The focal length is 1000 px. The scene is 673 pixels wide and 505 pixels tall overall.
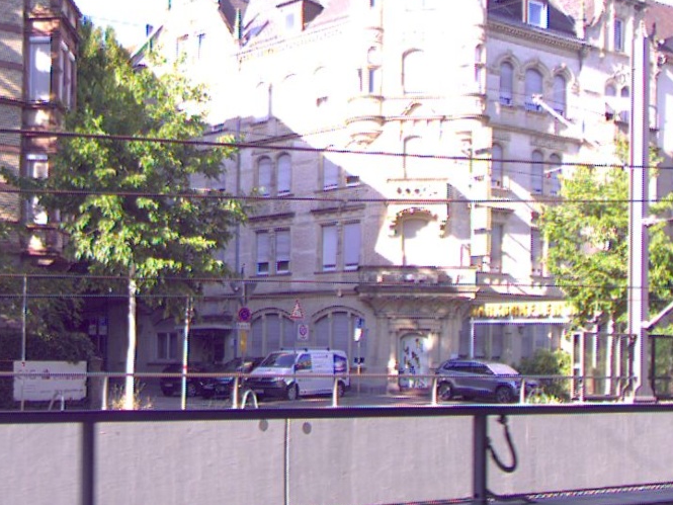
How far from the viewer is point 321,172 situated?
45.9 metres

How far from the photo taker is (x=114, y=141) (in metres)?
23.4

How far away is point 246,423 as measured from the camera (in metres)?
13.3

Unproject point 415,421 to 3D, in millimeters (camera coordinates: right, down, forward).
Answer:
(1149, 2462, 15435)

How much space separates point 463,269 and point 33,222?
62.2 feet

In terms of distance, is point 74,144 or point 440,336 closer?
point 74,144

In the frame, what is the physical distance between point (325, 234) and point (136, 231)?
80.2 ft

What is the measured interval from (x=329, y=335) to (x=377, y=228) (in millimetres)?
5116

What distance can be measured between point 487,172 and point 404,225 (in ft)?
16.7

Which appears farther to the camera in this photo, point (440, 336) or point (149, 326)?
point (149, 326)

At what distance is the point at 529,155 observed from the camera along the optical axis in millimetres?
48022

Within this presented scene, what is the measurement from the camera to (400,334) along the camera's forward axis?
144ft

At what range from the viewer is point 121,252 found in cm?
2093

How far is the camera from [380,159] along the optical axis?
44.1 m

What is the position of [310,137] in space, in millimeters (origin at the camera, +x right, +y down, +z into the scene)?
(-1341, -4961, 46178)

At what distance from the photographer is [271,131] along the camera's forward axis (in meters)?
47.7

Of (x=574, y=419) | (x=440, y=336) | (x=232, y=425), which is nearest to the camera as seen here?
(x=232, y=425)

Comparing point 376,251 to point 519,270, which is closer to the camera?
point 376,251

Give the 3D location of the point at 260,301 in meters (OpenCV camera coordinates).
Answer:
(-3.66, 2.19, 47.43)

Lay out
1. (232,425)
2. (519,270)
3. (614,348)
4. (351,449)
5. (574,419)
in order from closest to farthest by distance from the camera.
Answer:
(232,425), (351,449), (574,419), (614,348), (519,270)

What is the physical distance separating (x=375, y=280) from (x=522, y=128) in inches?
404

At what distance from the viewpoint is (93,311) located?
165ft

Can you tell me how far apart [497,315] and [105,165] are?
27974 millimetres
